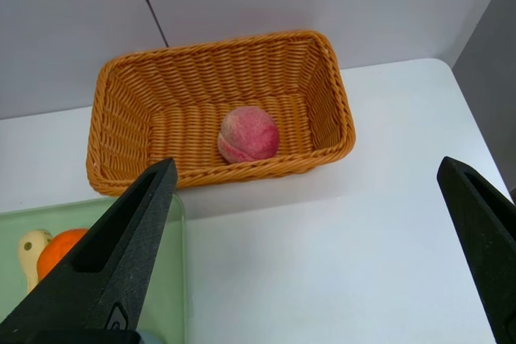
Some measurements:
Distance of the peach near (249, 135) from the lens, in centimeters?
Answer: Looks like 38.4 centimeters.
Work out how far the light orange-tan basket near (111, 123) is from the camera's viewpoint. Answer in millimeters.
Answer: Looks like 411 millimeters.
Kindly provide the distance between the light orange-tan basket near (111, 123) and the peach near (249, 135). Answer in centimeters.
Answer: Estimated: 17.2 centimeters.
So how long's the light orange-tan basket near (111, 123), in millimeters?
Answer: I make the light orange-tan basket near (111, 123) about 296 millimeters.
